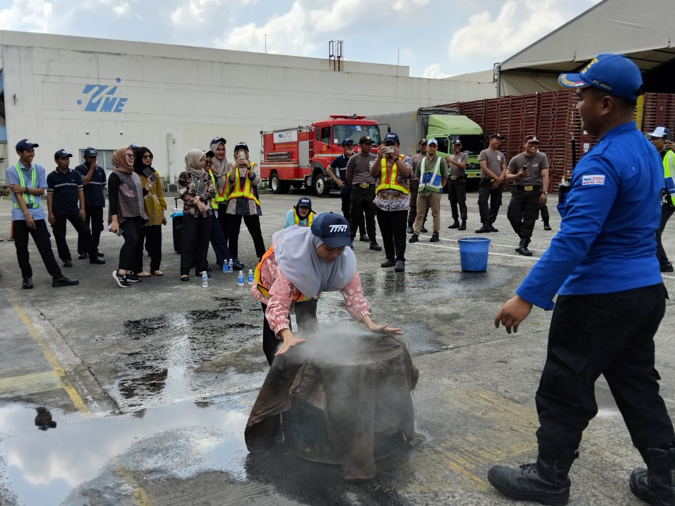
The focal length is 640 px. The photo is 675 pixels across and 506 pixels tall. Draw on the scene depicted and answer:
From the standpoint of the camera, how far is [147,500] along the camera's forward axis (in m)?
2.88

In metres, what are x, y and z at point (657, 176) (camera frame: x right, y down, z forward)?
(1.34, -0.32, 2.75)

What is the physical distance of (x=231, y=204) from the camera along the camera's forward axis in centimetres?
877

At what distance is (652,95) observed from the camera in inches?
864

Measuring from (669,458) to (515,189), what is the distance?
808 cm

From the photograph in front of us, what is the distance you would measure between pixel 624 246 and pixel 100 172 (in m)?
9.09

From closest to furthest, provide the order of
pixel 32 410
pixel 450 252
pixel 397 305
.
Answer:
pixel 32 410, pixel 397 305, pixel 450 252

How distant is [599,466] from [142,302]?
519 cm

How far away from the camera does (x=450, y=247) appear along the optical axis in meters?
11.0

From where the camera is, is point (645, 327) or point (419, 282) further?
point (419, 282)

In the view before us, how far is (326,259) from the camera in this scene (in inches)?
132

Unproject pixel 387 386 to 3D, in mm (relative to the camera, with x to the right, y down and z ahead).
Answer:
(251, 676, 3212)

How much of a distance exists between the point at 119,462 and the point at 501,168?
10.9m

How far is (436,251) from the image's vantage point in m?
10.6

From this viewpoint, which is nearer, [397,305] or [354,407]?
[354,407]

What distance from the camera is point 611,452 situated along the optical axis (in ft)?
11.1

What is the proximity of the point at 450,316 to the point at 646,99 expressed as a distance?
19.1 m

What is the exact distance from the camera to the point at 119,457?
3314 mm

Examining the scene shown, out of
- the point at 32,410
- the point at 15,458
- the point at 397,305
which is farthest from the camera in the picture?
the point at 397,305

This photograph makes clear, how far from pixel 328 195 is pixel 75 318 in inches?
711

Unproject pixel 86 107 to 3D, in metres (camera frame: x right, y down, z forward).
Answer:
(-11.87, -6.87, 29.80)

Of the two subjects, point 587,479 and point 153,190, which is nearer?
point 587,479

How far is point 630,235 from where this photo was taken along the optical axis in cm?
270
